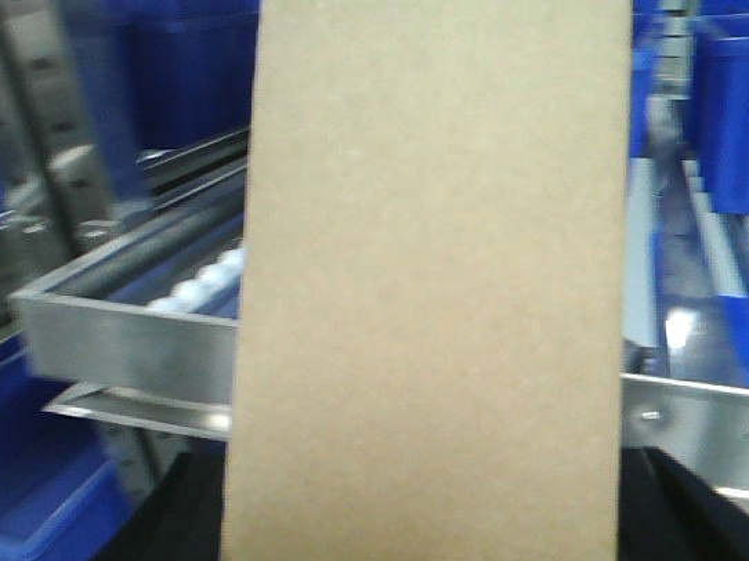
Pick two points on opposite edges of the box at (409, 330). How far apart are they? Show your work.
Real size ≈ 4.8 cm
Endpoints: (239, 326), (620, 336)
Size in the image = √((620 - 239)² + (336 - 326)²) = 381 px
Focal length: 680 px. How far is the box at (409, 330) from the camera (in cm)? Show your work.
Distance = focal length × real size / size in the image = 680 × 4.8 / 381 = 8.6 cm
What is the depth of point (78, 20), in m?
0.524
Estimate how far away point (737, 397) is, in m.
0.385
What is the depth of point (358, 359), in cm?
8.6
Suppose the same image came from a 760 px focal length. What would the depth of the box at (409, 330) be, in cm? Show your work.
Distance = focal length × real size / size in the image = 760 × 4.8 / 381 = 9.6 cm
